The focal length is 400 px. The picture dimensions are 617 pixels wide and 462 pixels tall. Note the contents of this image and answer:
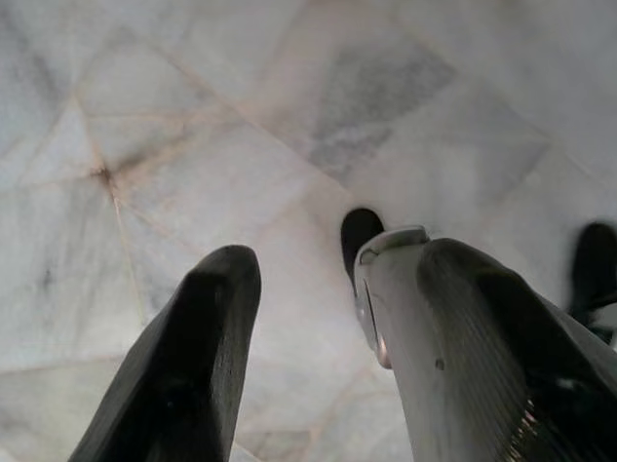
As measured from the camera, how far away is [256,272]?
104 millimetres

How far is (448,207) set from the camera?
0.631 meters

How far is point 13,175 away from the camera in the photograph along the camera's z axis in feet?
2.266

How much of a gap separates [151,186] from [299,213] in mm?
253

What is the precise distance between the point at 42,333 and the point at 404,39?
792mm

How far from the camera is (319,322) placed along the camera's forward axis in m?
0.660

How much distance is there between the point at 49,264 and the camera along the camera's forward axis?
69.7 centimetres

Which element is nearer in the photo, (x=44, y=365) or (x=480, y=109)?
(x=480, y=109)

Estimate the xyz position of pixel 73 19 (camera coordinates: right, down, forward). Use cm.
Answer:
(-39.1, -35.3, 66.0)

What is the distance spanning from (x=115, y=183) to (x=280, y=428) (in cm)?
50.1

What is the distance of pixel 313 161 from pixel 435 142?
19.5 cm

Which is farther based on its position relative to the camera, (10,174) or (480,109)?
(10,174)

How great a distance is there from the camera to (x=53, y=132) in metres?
0.677

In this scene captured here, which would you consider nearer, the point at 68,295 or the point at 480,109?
the point at 480,109

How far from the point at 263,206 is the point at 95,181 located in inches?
11.56

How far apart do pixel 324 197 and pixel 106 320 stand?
433 millimetres

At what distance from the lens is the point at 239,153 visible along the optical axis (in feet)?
2.131

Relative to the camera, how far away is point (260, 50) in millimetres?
635

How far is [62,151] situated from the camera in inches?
26.69

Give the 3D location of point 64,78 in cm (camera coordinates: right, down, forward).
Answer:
(-41.0, -25.7, 66.8)

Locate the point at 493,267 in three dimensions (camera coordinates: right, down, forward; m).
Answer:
(0.037, 0.007, 0.079)
